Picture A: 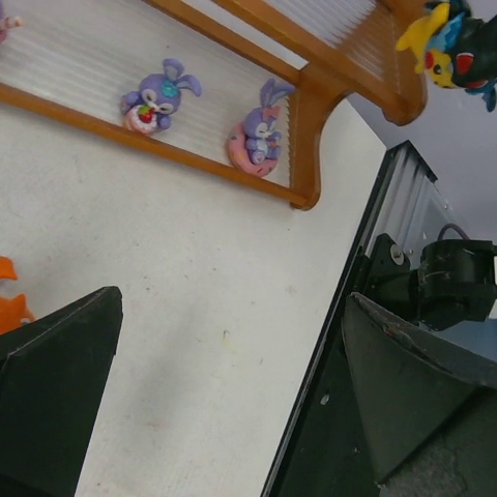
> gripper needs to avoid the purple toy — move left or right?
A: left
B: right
B
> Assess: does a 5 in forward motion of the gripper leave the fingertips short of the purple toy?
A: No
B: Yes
B
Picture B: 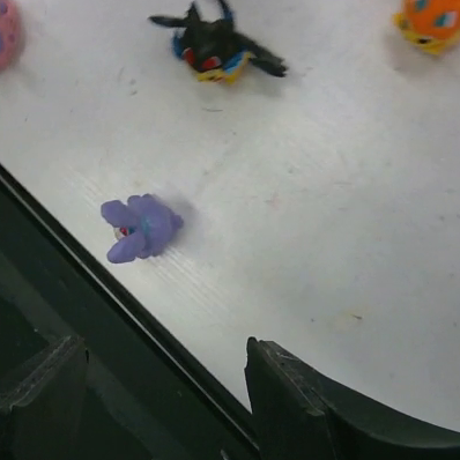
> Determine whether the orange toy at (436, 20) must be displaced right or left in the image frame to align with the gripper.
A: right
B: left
B
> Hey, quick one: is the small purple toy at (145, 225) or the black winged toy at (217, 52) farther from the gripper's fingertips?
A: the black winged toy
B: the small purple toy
A
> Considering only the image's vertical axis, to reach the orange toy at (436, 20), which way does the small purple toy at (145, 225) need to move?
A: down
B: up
B
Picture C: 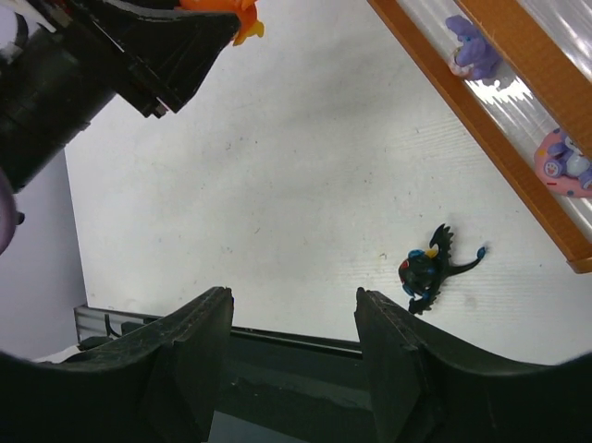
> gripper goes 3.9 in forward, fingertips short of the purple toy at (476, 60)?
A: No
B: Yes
B
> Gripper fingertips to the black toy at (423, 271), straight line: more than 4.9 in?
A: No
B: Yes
B
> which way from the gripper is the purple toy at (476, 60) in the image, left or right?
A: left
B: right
B
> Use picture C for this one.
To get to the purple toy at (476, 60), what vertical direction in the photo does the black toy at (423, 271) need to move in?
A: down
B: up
B
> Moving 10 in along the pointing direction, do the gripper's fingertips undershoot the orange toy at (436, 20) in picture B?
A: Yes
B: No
B
